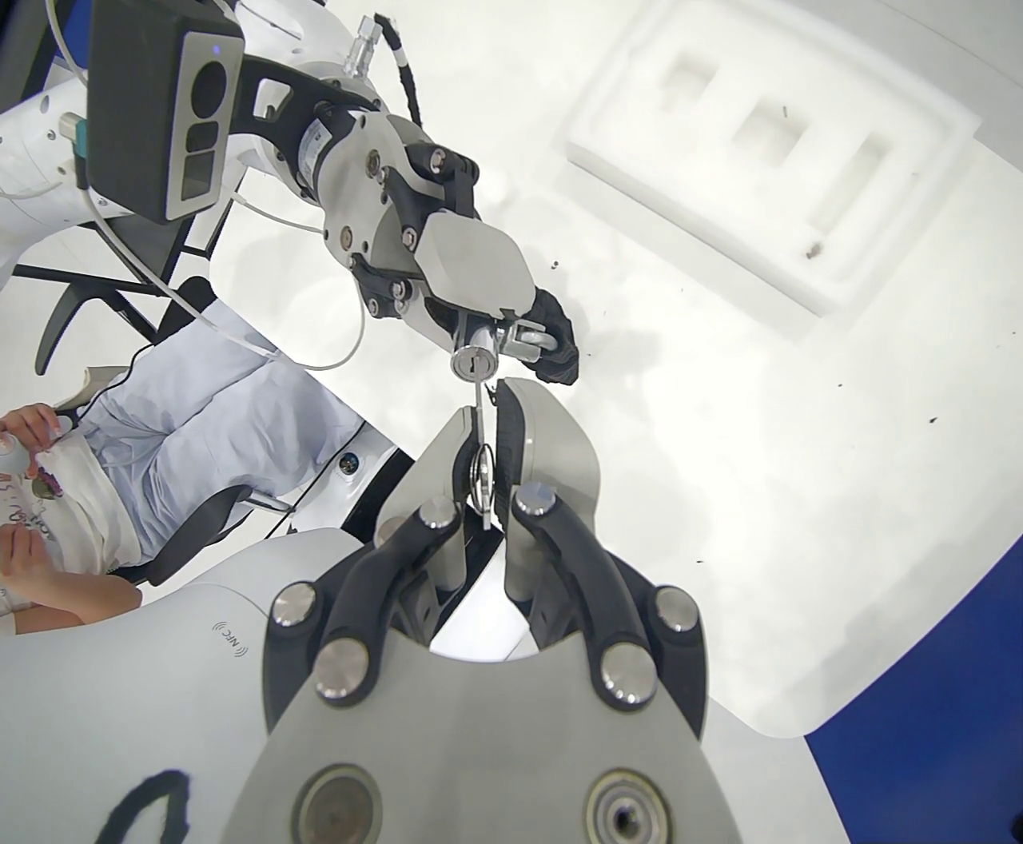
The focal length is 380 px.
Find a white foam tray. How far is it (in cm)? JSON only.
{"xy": [767, 158], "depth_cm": 32.6}
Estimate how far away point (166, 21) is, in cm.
9.2
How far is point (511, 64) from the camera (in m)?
0.408
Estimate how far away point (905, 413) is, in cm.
33.5
